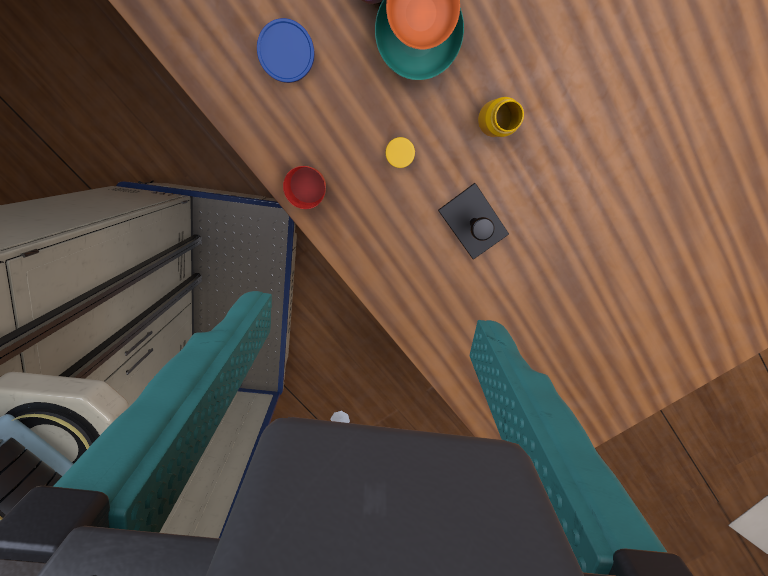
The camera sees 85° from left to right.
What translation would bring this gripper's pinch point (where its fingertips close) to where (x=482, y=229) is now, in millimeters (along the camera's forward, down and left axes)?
(618, -124, -188)

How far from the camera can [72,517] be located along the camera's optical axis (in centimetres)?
6.4

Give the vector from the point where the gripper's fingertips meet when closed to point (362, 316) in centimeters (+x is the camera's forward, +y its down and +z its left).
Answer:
(159.0, 10.4, 8.6)

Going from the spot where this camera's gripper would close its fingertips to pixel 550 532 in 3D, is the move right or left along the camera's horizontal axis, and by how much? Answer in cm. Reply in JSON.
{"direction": "right", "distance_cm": 1.9}

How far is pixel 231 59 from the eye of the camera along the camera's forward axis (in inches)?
29.58

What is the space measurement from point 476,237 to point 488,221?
36 mm

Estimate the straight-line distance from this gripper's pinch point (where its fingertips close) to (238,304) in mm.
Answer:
52

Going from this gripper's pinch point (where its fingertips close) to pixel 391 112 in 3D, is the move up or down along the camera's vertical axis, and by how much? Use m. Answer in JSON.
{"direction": "up", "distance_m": 0.344}

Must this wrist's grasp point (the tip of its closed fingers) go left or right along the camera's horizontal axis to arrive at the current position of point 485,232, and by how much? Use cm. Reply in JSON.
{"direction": "right", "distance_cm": 19.4}

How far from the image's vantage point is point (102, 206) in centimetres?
107.0

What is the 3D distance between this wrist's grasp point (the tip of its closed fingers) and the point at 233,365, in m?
0.062

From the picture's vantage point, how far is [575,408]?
40.17 inches

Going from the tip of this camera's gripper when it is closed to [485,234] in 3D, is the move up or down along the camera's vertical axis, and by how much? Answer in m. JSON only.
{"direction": "up", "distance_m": 0.115}

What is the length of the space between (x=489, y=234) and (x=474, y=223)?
36mm

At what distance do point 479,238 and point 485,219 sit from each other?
37 mm

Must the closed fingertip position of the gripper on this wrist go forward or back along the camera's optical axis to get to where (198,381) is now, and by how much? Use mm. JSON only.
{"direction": "back", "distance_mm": 63}

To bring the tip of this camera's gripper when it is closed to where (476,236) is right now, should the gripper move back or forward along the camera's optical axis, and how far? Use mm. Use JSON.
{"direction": "forward", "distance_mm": 622}

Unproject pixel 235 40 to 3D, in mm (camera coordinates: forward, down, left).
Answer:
(742, -436, 262)

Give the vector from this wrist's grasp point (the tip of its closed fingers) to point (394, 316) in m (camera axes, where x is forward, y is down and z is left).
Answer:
(0.758, 0.048, -0.027)

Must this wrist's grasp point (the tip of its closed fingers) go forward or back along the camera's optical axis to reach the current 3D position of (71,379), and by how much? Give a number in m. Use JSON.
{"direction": "forward", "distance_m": 0.442}
